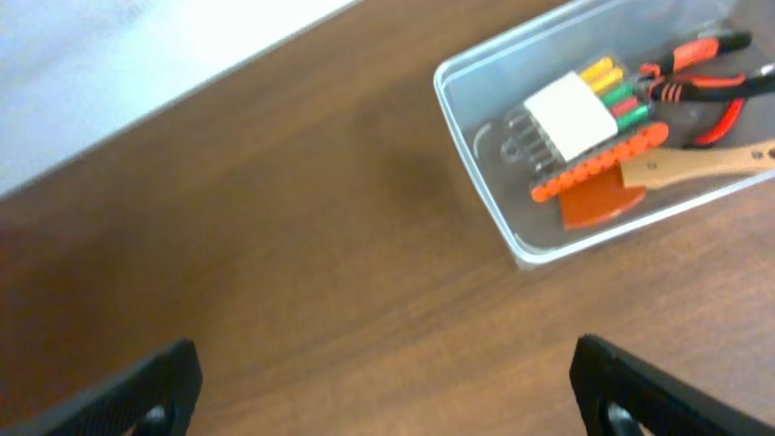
Cam-frame fingertip up/down to face the container @ (486, 80) = up
fingertip-to-orange scraper @ (612, 193) lateral offset (m) = right 0.20
fingers to the container @ (486, 80) forward along the gripper's pointing direction (m) = 0.31
the container @ (486, 80) L/R of the jaws = right
the orange scraper @ (612, 193) camera range (m) = 0.35
